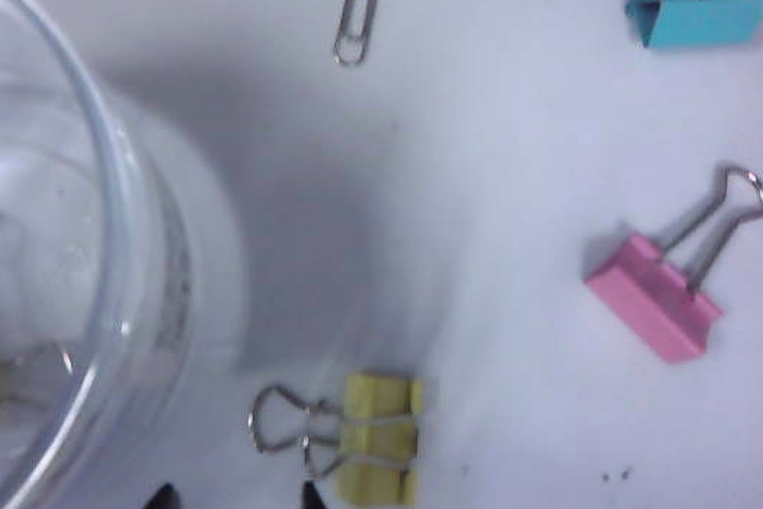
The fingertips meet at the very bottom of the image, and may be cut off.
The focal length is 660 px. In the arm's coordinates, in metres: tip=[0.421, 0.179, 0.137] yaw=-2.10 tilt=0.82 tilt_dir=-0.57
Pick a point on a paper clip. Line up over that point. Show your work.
Paper clip: at (661, 301)
Going straight down, the gripper lands at: (257, 466)
Error right in the picture ≈ 0.086 m
Error up in the picture ≈ 0.037 m
Picture right, in the arm's axes = (cos(yaw), sin(yaw)) = (cos(-2.10), sin(-2.10)) = (-0.505, -0.863)
Picture up, in the arm's axes = (-sin(yaw), cos(yaw)) = (0.863, -0.505)
Move = error right · picture right + error up · picture up = 0.086 · (-0.505, -0.863) + 0.037 · (0.863, -0.505) = (-0.011, -0.093) m
Target = tip + move = (0.421, 0.179) + (-0.011, -0.093) = (0.410, 0.086) m
Length of the move = √((-0.011)² + (-0.093)²) = 0.094 m
Lined up before the move (within 0.02 m)? 0.094 ≥ 0.02, so no
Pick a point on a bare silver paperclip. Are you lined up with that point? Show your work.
Bare silver paperclip: at (358, 37)
Going straight down, the gripper lands at: (257, 466)
Error right in the picture ≈ 0.021 m
Error up in the picture ≈ 0.103 m
Picture right, in the arm's axes = (cos(yaw), sin(yaw)) = (cos(-2.10), sin(-2.10)) = (-0.505, -0.863)
Picture up, in the arm's axes = (-sin(yaw), cos(yaw)) = (0.863, -0.505)
Move = error right · picture right + error up · picture up = 0.021 · (-0.505, -0.863) + 0.103 · (0.863, -0.505) = (0.078, -0.070) m
Target = tip + move = (0.421, 0.179) + (0.078, -0.070) = (0.499, 0.109) m
Length of the move = √(0.078² + (-0.070)²) = 0.105 m
Lined up (within 0.02 m)? 0.105 ≥ 0.02, so no
